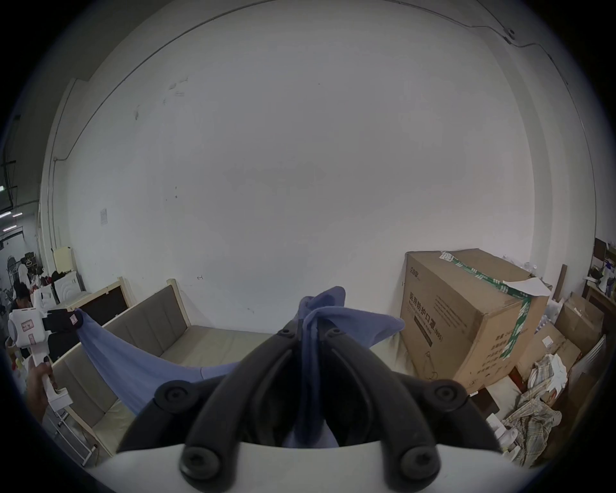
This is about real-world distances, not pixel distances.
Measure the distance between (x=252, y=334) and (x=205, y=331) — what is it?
373mm

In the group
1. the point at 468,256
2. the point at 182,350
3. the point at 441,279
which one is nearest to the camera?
the point at 441,279

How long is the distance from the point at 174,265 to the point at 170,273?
9.4 centimetres

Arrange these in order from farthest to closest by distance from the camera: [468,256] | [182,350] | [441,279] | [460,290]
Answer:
[182,350], [468,256], [441,279], [460,290]

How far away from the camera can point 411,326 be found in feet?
2.591

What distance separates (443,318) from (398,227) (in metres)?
0.502

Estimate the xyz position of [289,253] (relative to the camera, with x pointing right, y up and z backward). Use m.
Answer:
(-0.095, -0.033, -0.953)

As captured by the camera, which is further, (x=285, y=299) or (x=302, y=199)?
(x=285, y=299)

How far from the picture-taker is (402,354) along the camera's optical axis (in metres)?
0.771

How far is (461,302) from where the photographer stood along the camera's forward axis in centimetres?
42.0

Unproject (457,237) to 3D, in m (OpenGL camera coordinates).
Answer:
(0.862, 0.056, -0.824)

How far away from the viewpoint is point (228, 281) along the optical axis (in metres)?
1.030

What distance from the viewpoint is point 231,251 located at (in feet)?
3.226

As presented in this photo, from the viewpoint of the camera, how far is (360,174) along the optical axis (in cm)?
82.2

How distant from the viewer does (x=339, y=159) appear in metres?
0.815

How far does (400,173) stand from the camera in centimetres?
79.5

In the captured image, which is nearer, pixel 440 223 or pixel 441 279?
pixel 441 279

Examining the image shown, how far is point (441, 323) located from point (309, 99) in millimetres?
1186

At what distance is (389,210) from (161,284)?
165.2 centimetres

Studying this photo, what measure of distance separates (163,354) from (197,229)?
85.5 cm

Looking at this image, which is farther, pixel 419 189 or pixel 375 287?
pixel 375 287

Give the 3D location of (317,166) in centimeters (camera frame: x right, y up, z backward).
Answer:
(4.6, 39.1, -83.5)

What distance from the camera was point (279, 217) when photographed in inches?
35.95
